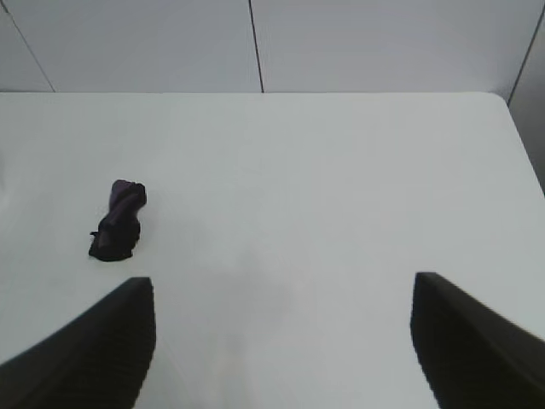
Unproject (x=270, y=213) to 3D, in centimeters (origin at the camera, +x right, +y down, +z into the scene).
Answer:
(-0.2, 1.2, 53.6)

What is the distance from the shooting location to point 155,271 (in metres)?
0.483

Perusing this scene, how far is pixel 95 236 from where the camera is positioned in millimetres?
505

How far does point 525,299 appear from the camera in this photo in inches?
16.94

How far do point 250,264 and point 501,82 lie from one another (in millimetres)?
493

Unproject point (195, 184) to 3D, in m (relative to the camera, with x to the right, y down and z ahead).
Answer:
(-0.103, -0.026, 0.586)

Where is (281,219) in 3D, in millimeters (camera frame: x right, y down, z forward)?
(10, 19, 528)

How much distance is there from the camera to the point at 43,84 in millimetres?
784

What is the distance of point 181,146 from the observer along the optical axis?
652mm

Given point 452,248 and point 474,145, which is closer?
point 452,248

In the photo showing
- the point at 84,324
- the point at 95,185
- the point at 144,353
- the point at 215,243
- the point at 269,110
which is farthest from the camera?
the point at 269,110

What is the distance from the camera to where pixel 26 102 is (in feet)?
2.552

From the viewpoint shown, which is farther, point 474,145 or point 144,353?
point 474,145

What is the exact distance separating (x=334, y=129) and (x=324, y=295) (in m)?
0.301

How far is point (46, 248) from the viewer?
20.46 inches

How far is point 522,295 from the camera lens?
0.434 m

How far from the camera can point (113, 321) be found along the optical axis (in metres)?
0.095

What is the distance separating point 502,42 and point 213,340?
563 mm

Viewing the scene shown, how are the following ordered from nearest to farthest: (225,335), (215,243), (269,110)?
(225,335)
(215,243)
(269,110)

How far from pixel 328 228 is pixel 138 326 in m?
0.417

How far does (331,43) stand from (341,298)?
39.4 centimetres

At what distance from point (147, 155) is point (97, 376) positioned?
581 mm

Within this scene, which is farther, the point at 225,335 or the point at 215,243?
the point at 215,243
